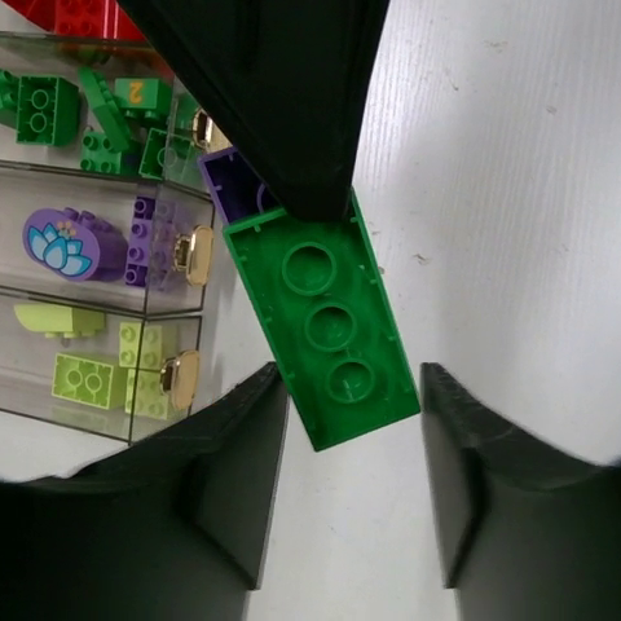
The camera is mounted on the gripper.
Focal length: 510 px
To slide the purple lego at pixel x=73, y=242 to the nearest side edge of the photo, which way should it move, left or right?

left

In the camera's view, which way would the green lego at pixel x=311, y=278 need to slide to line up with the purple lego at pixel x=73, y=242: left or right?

left

